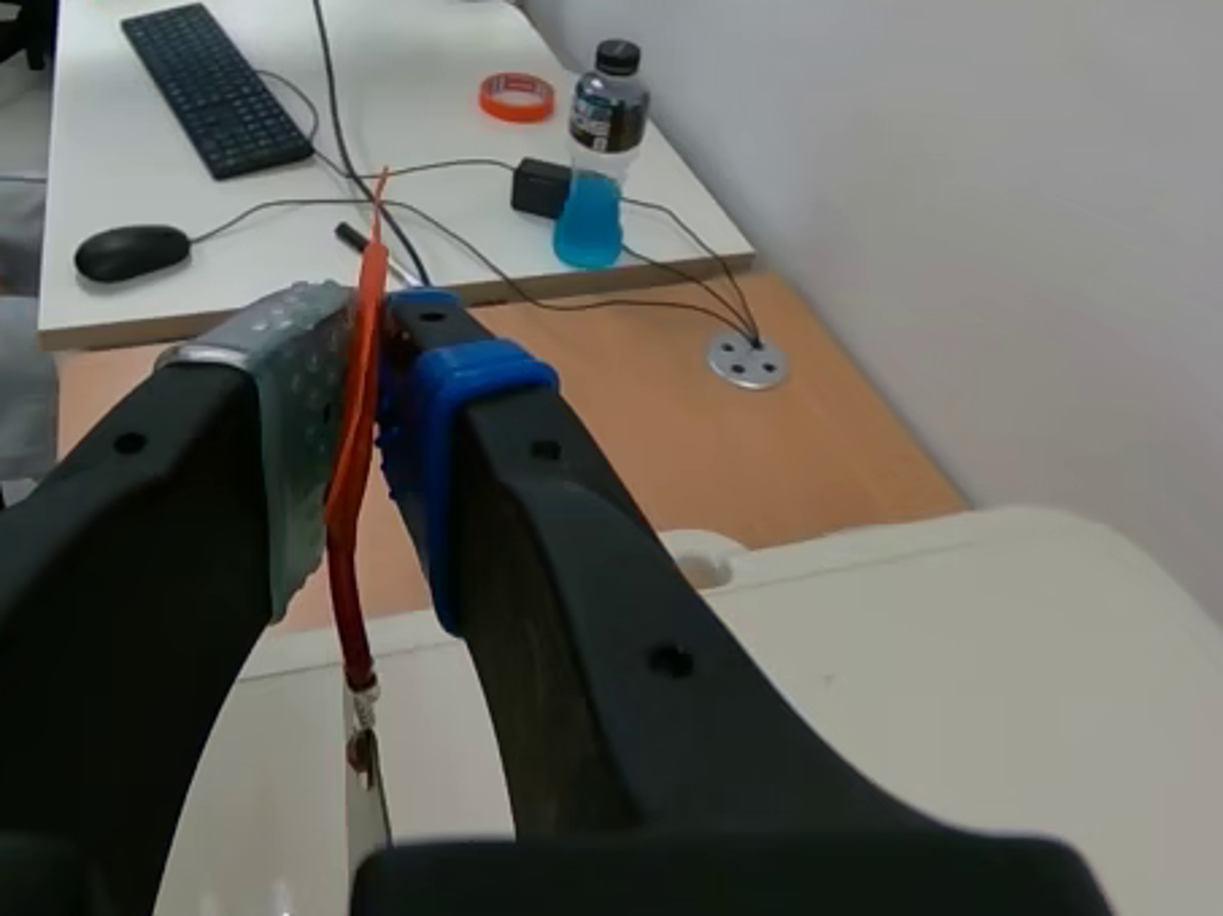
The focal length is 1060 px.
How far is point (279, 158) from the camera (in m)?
1.115
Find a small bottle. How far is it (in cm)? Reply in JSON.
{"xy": [608, 117], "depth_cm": 92.3}
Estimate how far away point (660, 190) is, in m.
1.132
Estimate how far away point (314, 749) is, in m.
0.421
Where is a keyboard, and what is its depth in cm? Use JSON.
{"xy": [244, 133], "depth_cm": 113.8}
